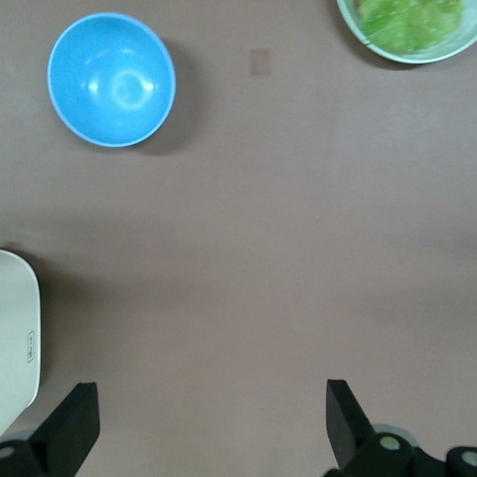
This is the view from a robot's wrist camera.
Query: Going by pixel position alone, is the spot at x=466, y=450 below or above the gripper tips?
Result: below
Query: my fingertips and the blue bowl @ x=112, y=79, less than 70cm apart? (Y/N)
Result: Y
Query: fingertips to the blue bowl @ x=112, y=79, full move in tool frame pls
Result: 14.0cm to the left, 22.9cm up, 31.2cm forward
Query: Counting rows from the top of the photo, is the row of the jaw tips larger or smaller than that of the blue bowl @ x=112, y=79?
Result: larger
